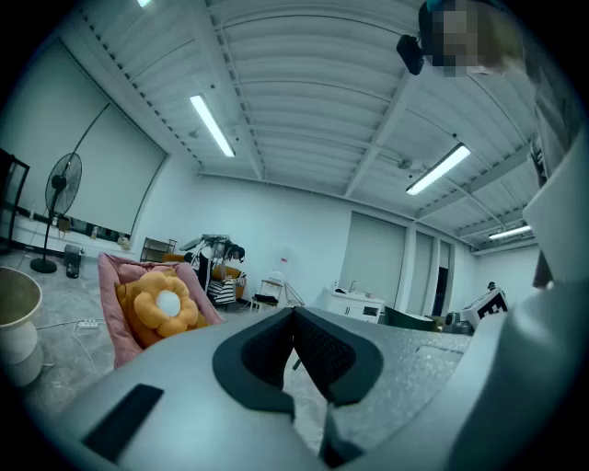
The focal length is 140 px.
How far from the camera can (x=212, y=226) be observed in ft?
9.728

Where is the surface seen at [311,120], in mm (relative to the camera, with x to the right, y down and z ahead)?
(228, -1587, 1578)

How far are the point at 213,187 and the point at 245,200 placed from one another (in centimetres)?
103.9

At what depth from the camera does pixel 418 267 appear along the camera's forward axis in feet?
9.244

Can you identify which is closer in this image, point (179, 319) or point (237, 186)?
point (179, 319)

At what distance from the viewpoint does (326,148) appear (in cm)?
200.8

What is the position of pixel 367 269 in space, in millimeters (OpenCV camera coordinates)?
(1586, 748, 2796)

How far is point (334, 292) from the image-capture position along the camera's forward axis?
7.227 ft

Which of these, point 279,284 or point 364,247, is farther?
point 364,247

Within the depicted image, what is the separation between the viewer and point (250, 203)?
10.066ft

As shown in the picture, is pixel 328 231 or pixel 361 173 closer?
pixel 361 173

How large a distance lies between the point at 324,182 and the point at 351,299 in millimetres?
2418

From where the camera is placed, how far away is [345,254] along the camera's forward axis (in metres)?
2.860

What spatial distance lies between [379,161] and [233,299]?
129.02 inches

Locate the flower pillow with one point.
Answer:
[162,304]

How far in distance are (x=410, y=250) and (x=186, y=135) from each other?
569.9 centimetres

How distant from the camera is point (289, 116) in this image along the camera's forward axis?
158.1 centimetres

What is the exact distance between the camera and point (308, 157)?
232.1 centimetres
